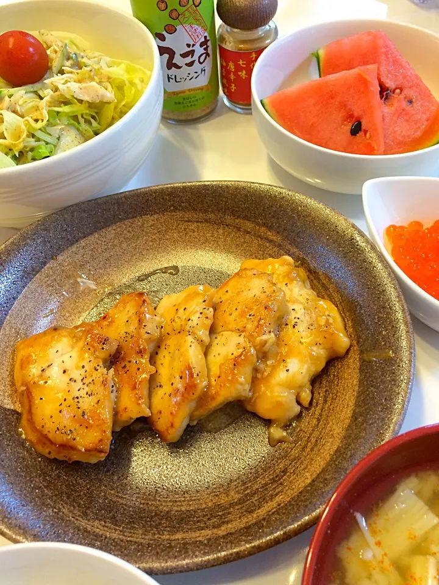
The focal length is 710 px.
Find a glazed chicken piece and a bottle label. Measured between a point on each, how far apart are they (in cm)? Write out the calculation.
Glazed chicken piece: at (295, 347), depth ≈ 36.8 cm
Bottle label: at (238, 74), depth ≈ 48.5 cm
Gap in the image plane ≈ 18.0 cm
Depth gap = 48.5 − 36.8 = 11.7 cm
Distance = √(gap in the image plane² + depth gap²) = √(18.0² + 11.7²) = 21.5 cm
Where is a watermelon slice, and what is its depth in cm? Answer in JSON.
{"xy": [333, 111], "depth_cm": 45.2}
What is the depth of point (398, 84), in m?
0.467
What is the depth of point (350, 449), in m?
0.337
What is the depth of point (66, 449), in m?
0.342
